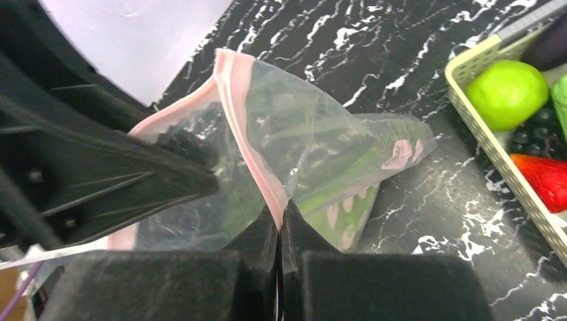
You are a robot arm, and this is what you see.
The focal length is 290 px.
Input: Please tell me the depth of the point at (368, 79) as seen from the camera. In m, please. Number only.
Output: 0.452
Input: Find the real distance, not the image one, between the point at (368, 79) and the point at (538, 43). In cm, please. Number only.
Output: 20.1
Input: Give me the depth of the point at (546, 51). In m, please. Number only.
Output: 0.311
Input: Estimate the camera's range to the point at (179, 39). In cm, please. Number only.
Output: 62.6
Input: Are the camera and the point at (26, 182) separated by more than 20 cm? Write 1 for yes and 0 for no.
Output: 0
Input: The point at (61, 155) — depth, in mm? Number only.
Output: 124
